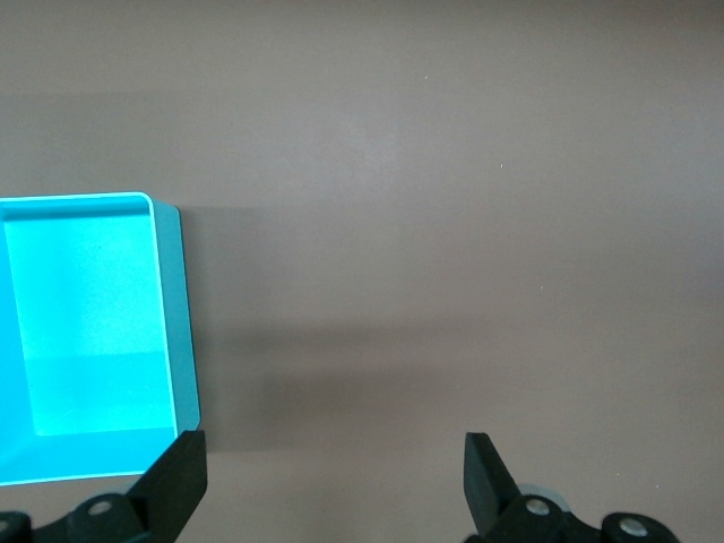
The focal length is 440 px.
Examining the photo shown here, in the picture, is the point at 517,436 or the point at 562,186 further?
the point at 517,436

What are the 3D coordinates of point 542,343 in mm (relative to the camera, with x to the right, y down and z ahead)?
(247, 94, 611)

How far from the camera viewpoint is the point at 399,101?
561mm

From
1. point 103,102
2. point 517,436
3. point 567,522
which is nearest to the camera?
point 567,522

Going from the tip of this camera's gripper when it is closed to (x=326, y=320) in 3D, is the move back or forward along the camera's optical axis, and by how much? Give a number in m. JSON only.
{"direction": "forward", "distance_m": 0.428}

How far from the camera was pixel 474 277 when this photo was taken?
0.595m

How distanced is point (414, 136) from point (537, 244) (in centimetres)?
22.1

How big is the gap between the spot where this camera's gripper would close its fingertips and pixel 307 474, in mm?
509

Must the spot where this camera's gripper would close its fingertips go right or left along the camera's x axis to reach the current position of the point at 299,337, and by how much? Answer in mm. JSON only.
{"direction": "left", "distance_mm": 79}

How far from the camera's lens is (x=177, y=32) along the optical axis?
1.764 feet

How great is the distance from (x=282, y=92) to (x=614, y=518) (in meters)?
0.561

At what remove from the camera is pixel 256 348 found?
1.944 ft

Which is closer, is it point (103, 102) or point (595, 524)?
point (103, 102)

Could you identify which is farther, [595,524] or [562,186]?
[595,524]

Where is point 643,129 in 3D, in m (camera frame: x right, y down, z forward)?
(0.371, -0.196, 0.581)

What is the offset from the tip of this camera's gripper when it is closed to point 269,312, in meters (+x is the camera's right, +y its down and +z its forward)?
(-0.118, -0.014, 0.423)

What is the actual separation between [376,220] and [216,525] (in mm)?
489

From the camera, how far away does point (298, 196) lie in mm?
570

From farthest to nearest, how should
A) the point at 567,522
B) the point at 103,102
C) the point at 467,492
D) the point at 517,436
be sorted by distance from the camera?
the point at 517,436 → the point at 103,102 → the point at 467,492 → the point at 567,522

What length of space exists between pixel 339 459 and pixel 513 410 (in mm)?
256

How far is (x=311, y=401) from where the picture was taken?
1.986 ft

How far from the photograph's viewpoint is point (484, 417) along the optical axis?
62.1cm

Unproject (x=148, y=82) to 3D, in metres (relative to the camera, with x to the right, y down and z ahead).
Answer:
(-0.271, -0.243, 0.543)

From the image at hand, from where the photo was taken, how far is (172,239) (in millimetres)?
527

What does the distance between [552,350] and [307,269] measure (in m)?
0.359

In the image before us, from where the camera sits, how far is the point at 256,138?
0.558 meters

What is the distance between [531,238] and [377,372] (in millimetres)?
278
